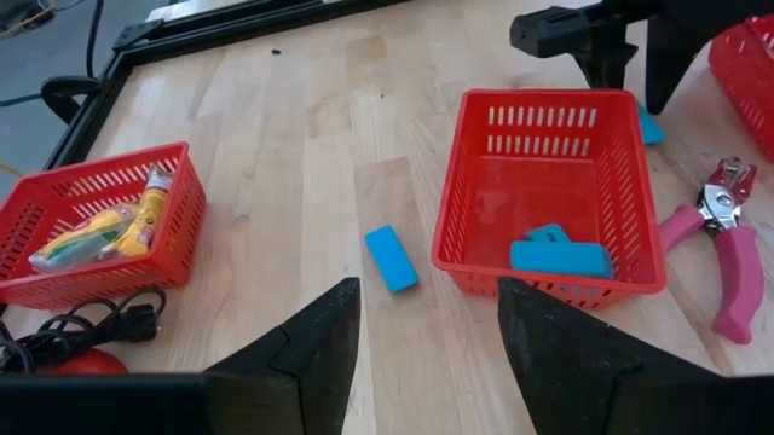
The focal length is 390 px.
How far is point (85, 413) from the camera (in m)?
0.036
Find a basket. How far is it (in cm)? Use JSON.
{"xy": [547, 158], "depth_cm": 31.1}
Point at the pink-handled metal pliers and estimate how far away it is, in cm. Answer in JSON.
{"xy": [716, 212], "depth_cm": 24.6}
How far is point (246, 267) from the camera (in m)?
0.303
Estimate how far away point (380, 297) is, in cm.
26.8
